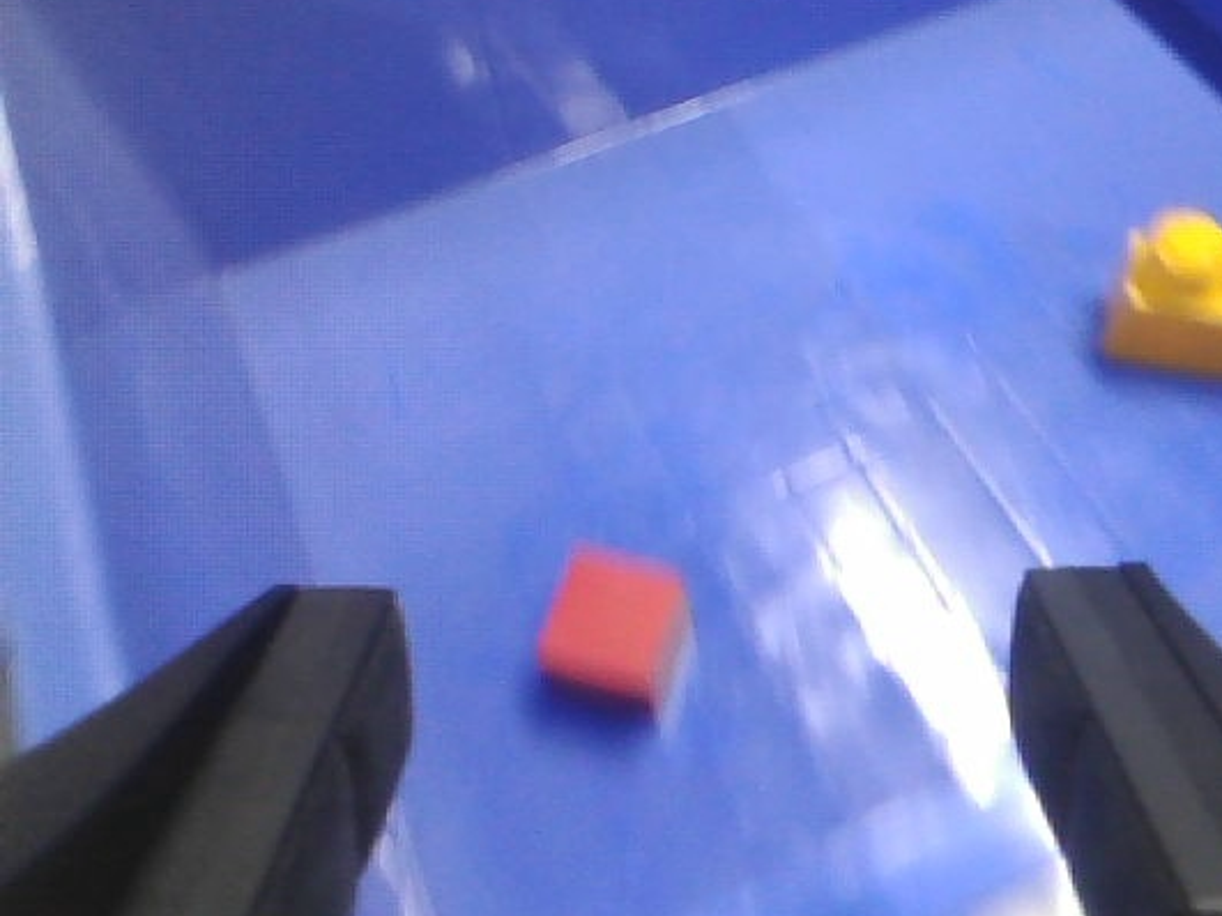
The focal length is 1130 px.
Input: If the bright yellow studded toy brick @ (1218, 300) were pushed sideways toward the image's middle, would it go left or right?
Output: Left.
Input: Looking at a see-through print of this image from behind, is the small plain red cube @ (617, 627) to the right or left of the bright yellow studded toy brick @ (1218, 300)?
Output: Right.
